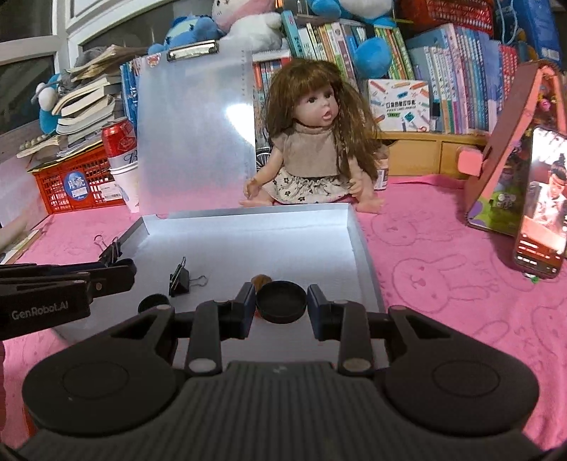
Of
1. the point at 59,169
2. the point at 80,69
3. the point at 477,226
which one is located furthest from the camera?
the point at 59,169

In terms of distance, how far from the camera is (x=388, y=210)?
0.363m

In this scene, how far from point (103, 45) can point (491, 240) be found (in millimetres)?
1074

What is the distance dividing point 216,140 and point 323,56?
261mm

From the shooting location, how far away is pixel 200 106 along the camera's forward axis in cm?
41.5

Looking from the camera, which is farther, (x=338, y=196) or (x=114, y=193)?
(x=114, y=193)

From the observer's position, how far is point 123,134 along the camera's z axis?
38.6 centimetres

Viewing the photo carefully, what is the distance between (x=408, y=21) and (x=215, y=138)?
47.8 cm

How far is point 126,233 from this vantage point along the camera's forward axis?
0.318m

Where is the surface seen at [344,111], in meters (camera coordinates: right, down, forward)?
(0.094, -0.168, 0.356)

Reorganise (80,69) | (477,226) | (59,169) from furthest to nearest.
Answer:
(59,169) > (80,69) > (477,226)

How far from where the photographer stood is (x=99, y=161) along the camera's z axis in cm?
47.0

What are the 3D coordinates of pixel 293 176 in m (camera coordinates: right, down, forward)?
(0.022, -0.081, 0.423)

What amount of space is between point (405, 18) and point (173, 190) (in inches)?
23.68

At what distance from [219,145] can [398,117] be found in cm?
31.8

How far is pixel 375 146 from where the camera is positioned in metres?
0.381

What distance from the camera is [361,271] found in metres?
0.243

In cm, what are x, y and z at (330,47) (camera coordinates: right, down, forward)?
(9.6, -33.9, 41.4)

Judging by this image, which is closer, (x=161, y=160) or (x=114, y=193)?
(x=161, y=160)

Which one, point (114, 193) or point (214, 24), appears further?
point (114, 193)

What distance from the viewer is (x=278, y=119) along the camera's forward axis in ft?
1.218

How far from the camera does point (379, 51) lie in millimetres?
356

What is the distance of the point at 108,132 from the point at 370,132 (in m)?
0.439
